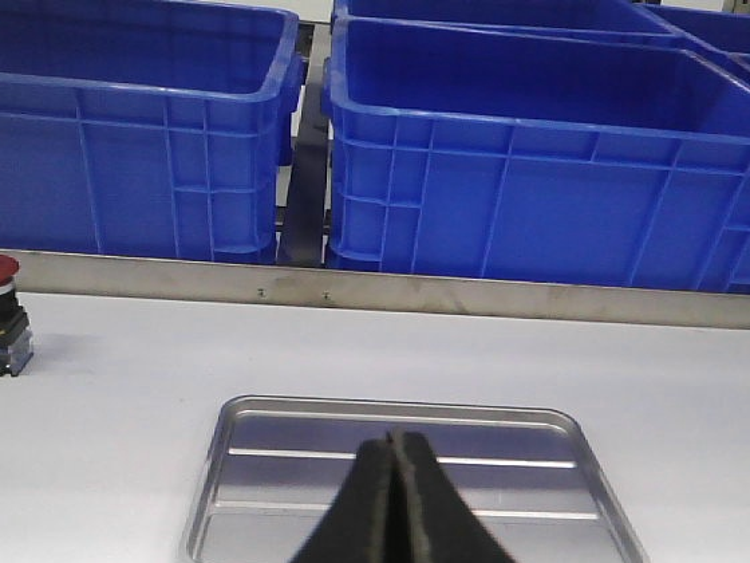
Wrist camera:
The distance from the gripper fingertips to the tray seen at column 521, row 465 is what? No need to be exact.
About 31 centimetres from the tray seen at column 521, row 465.
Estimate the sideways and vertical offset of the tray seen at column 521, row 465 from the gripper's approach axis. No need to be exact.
Shift 8 centimetres to the right and 17 centimetres down.
